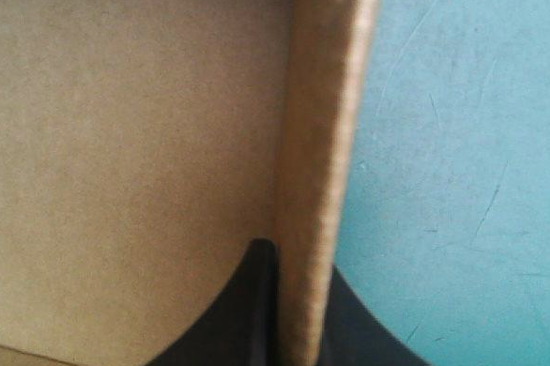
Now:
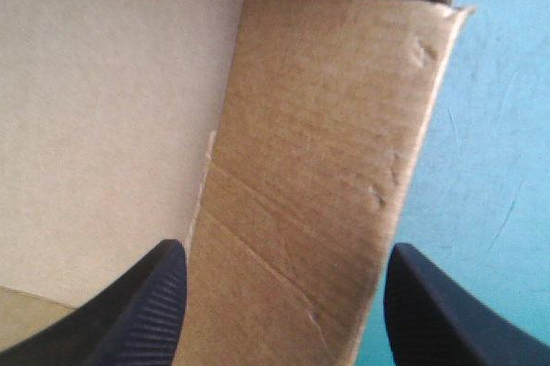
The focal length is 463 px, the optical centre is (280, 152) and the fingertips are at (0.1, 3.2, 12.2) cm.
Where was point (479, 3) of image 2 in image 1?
out of view
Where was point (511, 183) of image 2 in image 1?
[495, 166]
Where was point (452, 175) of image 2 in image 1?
[436, 159]
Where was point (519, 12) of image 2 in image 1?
[495, 6]
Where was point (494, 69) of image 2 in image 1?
[473, 58]
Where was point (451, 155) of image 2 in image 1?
[434, 139]
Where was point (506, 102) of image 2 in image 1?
[486, 89]
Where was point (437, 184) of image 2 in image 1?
[421, 167]
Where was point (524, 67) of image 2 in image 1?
[502, 54]
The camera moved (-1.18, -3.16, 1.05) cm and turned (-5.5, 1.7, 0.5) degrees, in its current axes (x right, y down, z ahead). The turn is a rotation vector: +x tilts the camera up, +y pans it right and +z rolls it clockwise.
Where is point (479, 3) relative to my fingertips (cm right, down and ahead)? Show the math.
Same point in image 1: out of view, so can't triangulate
Depth ≈ 21.7 cm
Right of the camera ≈ 9.2 cm
Down from the camera ≈ -6.9 cm
From the fingertips = (right, down, depth) − fingertips = (9.2, -6.9, 21.7) − (0.1, 3.2, 12.2) = (9.1, -10.1, 9.5) cm
Between the fingers? no
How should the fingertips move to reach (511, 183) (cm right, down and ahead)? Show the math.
Same point in image 1: (495, 166)
Lens distortion: small
Corrected for the turn = (495, 166) rotated by (5.5, -1.7, -0.5) degrees = (479, 120)
Disparity in y = 120 − 183 = -63 px
Pixels from centre = 120 − 152 = -32 px
Depth = (focal length × move down − pixels from centre × move ahead) / disparity = (463 × (-3.16) − (-32) × 1.05) / (-63) = (-1463.08 − (-33.6)) / (-63) = -1429.48 / (-63) = 22.7 cm
Right of the camera = (x − centre x) × depth / focal length = (511 − 280) × 22.7 / 463 = 11.3 cm
Down from the camera = (y − centre y) × depth / focal length = (183 − 152) × 22.7 / 463 = 1.5 cm
From the fingertips = (right, down, depth) − fingertips = (11.3, 1.5, 22.7) − (0.1, 3.2, 12.2) = (11.2, -1.7, 10.5) cm
Between the fingers? no
